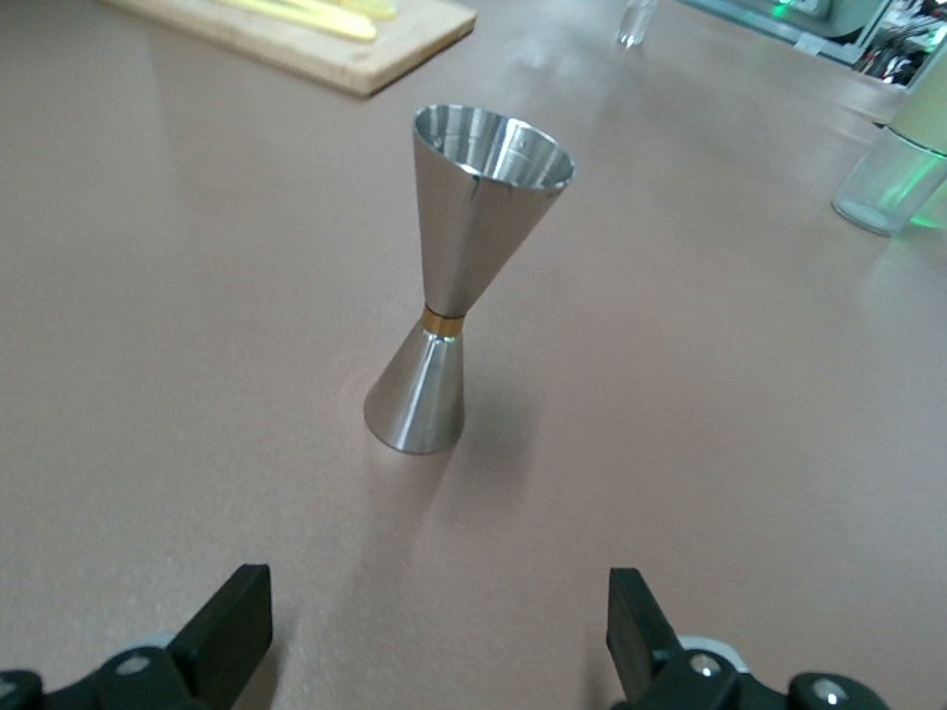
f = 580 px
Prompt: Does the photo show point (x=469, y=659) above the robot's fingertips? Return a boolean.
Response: False.

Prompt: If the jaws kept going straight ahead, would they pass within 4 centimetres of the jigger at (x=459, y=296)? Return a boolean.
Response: False

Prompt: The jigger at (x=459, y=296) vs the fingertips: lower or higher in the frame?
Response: Higher.

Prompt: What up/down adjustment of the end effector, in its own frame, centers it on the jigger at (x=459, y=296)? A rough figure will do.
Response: 0.08 metres up.

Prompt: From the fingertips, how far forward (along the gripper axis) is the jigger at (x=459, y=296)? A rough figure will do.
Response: 0.02 metres.

